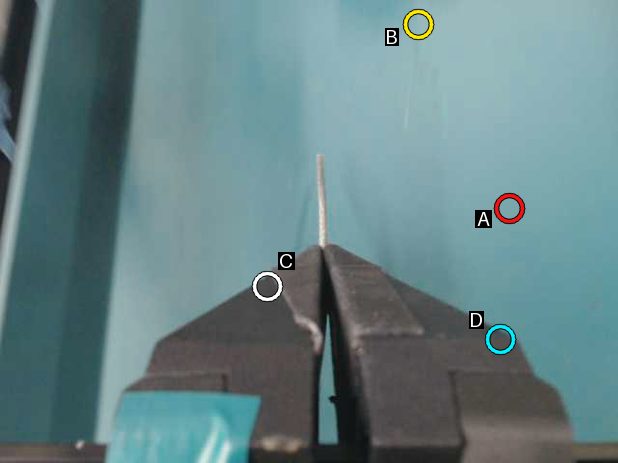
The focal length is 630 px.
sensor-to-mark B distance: 22.9 cm
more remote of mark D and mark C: mark C
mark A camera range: 20.9 cm
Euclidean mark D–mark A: 13.3 cm
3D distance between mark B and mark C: 15.5 cm
